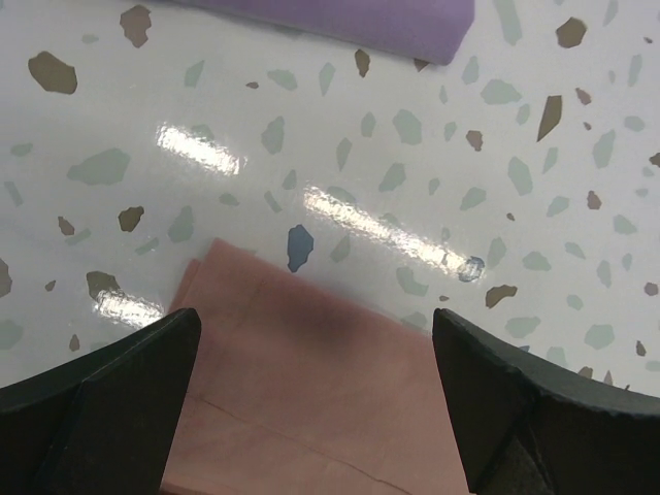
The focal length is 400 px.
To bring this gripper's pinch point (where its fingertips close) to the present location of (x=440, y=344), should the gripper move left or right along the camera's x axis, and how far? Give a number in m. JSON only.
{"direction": "right", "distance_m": 0.044}

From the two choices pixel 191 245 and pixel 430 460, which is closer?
pixel 191 245

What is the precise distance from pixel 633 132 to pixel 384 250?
0.16 metres

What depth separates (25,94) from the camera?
6.31 inches

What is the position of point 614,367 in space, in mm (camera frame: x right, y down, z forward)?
(159, 67, 228)

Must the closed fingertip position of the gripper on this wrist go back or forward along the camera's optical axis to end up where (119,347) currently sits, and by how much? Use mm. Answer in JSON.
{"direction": "back", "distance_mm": 45}

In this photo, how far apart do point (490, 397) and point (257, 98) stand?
0.15m

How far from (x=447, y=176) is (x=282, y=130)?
0.274ft

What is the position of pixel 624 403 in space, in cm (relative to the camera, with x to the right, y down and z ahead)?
(4.6, 2.4, 6.3)

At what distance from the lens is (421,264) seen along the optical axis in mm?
200

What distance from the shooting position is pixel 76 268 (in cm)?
16.8

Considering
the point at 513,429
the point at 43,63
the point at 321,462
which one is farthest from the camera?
the point at 321,462

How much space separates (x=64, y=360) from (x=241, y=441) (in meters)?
0.09

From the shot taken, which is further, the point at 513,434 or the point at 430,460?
the point at 430,460

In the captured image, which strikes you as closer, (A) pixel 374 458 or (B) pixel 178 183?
(B) pixel 178 183

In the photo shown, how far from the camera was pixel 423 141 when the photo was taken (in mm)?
196

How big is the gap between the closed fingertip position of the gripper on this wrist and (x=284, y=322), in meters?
0.04

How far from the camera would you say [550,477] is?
7.0 cm

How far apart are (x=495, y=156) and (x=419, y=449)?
6.12 inches

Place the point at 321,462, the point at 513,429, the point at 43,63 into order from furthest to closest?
the point at 321,462 > the point at 43,63 > the point at 513,429

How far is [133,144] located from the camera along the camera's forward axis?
17.0cm

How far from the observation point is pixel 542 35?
205 millimetres

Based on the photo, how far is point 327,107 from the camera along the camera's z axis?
0.18 m

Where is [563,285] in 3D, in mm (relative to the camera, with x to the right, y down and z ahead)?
(124, 19, 218)

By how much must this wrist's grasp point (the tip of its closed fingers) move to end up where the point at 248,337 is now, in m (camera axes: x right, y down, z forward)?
(-0.033, 0.016, 0.036)

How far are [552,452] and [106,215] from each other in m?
0.18

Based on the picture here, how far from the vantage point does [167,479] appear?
18.0cm
